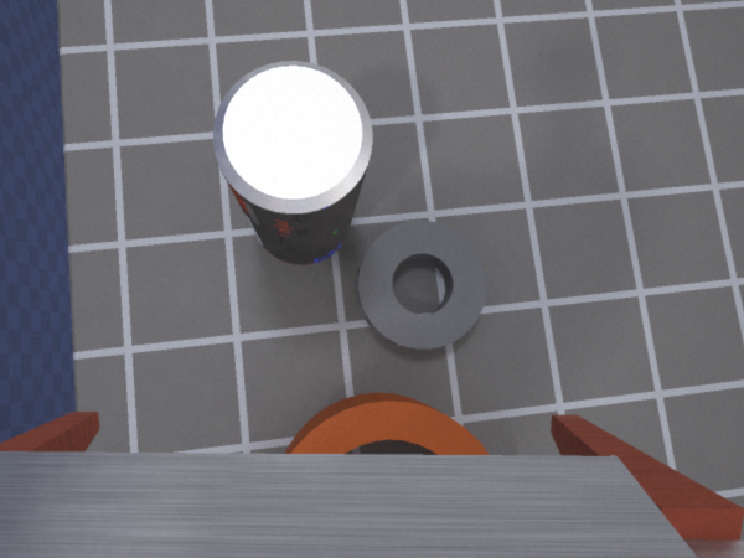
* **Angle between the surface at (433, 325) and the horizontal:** 0°
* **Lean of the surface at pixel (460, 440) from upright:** 90°
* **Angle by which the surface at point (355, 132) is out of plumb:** 88°
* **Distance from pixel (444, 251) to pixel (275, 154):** 14 centimetres
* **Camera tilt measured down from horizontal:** 82°
